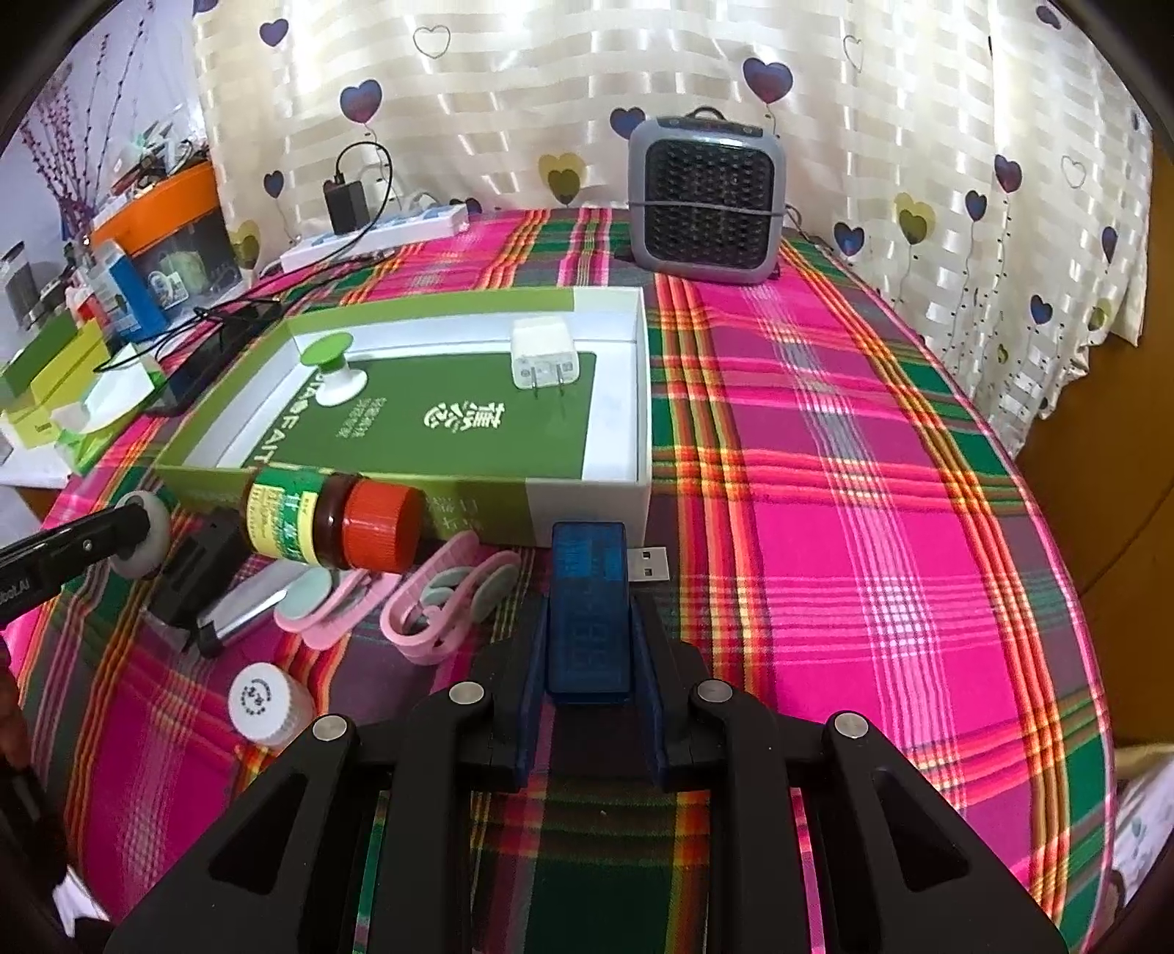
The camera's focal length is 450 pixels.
To get the white charger plug sharp after focusing on the white cap at (260, 701), would the focus have to move closer in?
=> No
If you stood facing the lens, would the red cap at (384, 526) be on your right compared to the black block at (199, 558)?
=> No
If the robot turns its camera a little to the right, does the green-and-white suction knob move toward the middle of the view?
=> No
In a camera coordinate system whose z axis points into the scene, would the white charger plug sit at a lower z than the white cap at (260, 701)?
=> No
If the robot grabbed the green-and-white suction knob when it meant to grab the grey heater, did it err to the left or right?
=> Left
If you index the photo as a matrix with rows counted from the top, does the red cap at (384, 526) sit in a later row than the white cap at (260, 701)?
=> No
